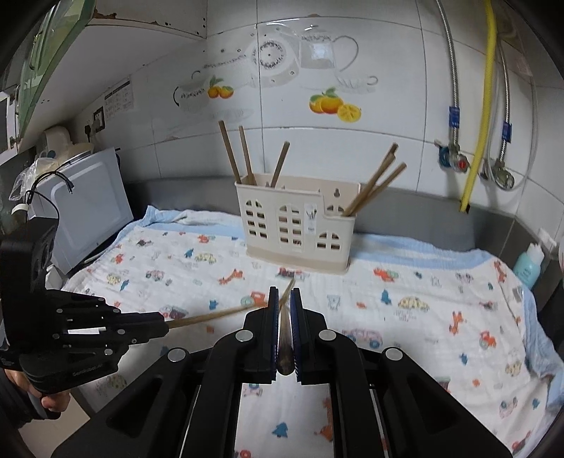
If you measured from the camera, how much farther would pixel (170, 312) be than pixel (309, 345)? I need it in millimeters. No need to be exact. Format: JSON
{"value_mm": 220}
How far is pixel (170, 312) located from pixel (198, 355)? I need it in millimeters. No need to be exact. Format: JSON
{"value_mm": 276}
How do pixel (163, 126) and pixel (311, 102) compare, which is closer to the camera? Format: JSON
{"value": "pixel (311, 102)"}
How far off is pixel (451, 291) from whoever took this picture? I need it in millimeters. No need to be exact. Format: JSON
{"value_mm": 289}
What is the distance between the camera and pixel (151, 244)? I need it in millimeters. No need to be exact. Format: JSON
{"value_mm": 459}
